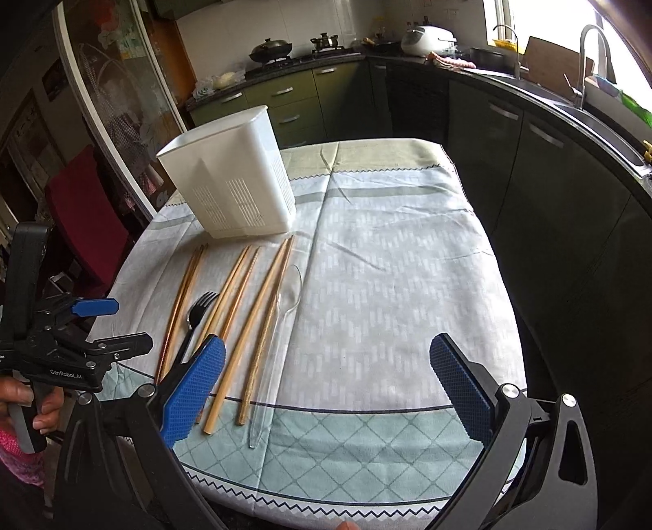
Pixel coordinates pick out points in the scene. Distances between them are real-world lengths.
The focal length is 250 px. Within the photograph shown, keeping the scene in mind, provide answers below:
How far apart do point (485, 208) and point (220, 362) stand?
3.554 ft

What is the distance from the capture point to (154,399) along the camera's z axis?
6.0cm

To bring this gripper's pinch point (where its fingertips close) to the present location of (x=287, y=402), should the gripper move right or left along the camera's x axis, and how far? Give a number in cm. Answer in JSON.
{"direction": "left", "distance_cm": 3.3}

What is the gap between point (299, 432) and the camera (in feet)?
0.588

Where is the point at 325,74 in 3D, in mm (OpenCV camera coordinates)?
(12, -1311, 1317)

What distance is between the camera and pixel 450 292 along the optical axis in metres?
0.231

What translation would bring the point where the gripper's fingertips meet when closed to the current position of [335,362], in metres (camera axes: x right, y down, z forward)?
(0.009, 0.046, 0.085)

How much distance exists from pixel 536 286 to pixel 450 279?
75.3 centimetres

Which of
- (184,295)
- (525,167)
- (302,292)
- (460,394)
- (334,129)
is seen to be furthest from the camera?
(334,129)

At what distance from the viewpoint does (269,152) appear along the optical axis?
25.2cm

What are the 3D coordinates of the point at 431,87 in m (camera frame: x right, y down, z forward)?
(0.485, -0.818, 0.832)

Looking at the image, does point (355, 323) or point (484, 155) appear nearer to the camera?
point (355, 323)

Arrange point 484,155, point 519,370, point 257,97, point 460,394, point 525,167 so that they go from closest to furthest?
point 460,394 < point 519,370 < point 525,167 < point 484,155 < point 257,97

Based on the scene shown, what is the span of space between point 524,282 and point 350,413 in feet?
2.986

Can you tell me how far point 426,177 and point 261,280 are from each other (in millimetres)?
286

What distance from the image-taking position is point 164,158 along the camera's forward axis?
0.773 ft

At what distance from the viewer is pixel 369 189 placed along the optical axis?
1.159 ft

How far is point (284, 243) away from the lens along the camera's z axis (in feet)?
1.032

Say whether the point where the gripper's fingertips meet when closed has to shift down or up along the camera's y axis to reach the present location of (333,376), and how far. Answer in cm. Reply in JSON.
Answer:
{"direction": "down", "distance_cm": 5.7}

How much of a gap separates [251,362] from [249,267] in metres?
0.121

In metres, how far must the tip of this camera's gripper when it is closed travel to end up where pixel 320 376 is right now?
0.098

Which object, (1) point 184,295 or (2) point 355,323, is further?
(1) point 184,295

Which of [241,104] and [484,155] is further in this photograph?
[241,104]

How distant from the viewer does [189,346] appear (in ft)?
0.825

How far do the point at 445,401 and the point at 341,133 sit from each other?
191.5 centimetres

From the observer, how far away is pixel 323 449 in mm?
166

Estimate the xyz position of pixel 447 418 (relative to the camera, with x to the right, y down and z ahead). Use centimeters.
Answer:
(10.1, 12.2, 16.1)
